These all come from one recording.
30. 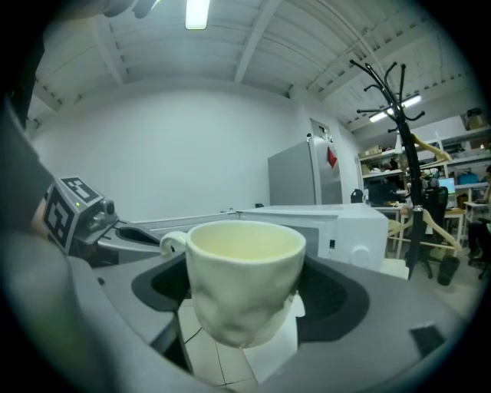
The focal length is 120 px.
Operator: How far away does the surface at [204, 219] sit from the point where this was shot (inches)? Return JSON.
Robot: {"value_in": 13.8}
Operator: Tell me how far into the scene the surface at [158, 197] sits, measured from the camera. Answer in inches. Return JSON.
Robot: {"value_in": 35.6}
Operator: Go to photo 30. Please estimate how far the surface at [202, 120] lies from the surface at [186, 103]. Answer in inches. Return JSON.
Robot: {"value_in": 11.9}
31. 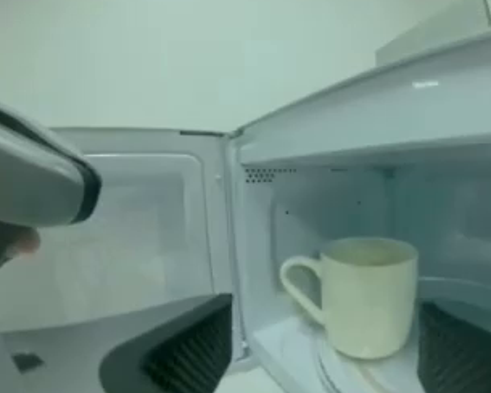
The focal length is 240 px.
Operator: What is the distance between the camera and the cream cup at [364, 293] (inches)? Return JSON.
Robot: {"value_in": 6.3}
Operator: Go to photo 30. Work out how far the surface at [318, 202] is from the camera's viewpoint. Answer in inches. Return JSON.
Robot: {"value_in": 28.0}
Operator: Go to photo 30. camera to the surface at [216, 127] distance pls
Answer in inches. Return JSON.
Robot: {"value_in": 44.1}
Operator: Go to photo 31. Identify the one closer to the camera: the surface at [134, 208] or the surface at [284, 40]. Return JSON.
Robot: {"value": "surface at [134, 208]"}
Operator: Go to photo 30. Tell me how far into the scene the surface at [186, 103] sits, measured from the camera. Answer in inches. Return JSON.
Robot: {"value_in": 40.5}
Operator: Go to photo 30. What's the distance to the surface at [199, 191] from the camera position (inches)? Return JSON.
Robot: {"value_in": 40.5}
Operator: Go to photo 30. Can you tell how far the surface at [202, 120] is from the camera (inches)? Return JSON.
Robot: {"value_in": 42.4}
